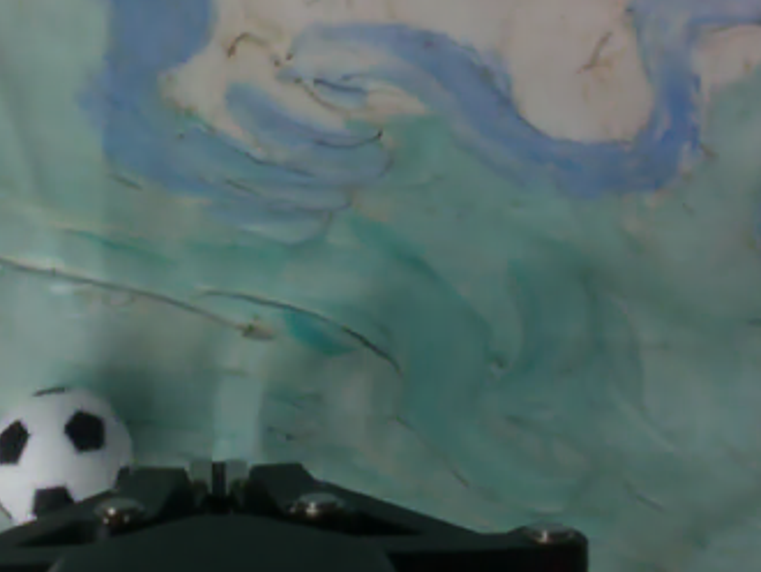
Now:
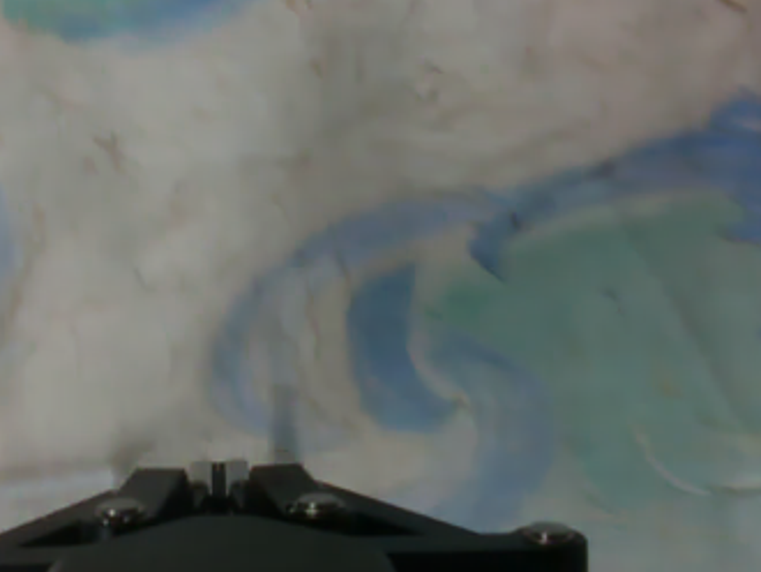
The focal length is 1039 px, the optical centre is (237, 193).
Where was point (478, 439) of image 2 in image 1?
out of view
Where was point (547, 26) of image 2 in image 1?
out of view
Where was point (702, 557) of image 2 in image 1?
out of view
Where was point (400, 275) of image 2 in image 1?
out of view
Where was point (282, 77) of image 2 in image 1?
out of view
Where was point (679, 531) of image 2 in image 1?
out of view
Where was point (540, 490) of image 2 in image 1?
out of view
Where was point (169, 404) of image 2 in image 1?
out of view
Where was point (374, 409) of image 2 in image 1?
out of view
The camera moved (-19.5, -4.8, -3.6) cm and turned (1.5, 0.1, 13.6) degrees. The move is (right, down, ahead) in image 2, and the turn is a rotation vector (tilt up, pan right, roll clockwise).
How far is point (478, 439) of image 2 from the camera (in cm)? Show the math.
Same point in image 1: out of view, so can't triangulate
Depth by eye ≈ 30.2 cm
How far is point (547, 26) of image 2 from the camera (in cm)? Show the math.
Same point in image 1: out of view, so can't triangulate
Depth by eye ≈ 28.9 cm
